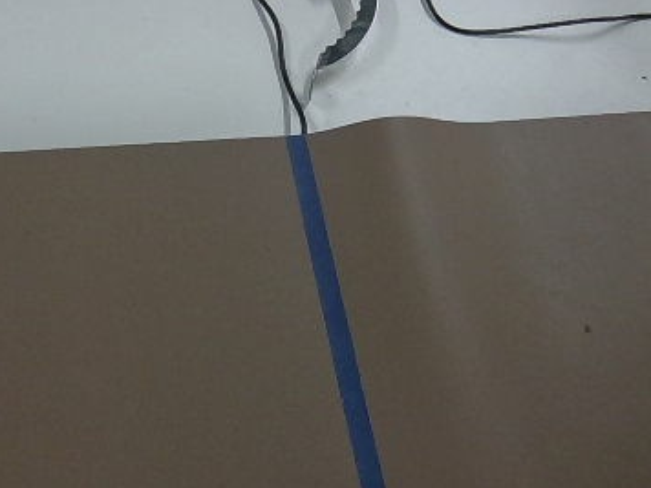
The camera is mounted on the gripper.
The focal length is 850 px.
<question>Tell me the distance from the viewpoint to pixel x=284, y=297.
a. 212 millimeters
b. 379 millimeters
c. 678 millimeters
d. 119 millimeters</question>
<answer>b</answer>
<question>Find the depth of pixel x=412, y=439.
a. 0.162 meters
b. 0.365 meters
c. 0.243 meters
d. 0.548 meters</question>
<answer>b</answer>
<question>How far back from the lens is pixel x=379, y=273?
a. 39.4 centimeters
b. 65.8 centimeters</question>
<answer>a</answer>
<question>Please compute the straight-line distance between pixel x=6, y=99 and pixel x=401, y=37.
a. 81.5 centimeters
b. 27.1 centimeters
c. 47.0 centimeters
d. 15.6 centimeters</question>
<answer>b</answer>
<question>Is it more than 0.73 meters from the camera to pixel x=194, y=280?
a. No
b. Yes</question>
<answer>a</answer>
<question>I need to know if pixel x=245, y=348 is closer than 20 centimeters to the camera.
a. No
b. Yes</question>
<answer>a</answer>
